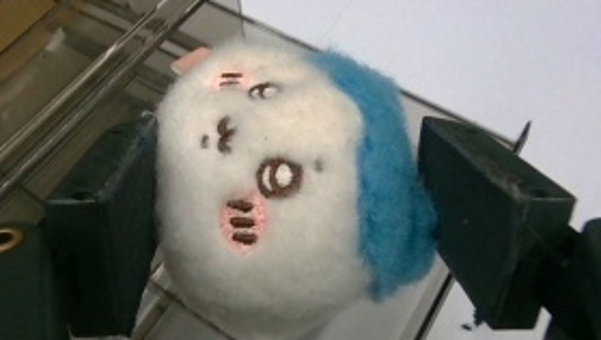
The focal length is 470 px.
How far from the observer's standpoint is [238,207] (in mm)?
91

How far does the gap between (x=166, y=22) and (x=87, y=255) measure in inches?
2.98

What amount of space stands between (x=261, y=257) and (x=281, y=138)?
0.077 feet

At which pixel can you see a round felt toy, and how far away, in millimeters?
(291, 188), 90 millimeters

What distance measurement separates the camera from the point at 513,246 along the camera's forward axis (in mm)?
77

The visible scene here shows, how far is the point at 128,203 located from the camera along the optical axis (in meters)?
0.079

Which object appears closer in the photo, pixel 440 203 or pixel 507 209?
pixel 507 209

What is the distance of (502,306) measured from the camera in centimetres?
8.1

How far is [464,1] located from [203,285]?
0.795ft

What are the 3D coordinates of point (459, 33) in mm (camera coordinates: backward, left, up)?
(-260, -85, 73)

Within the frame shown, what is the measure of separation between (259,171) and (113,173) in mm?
27

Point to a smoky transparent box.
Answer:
[1, 87]

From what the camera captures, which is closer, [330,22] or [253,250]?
[253,250]

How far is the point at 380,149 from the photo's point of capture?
95 mm

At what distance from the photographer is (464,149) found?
91 millimetres

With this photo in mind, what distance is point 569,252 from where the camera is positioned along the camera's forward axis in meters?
0.078

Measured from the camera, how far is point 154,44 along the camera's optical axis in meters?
0.119

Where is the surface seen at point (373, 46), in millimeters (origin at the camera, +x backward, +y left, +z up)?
(-258, -39, 67)
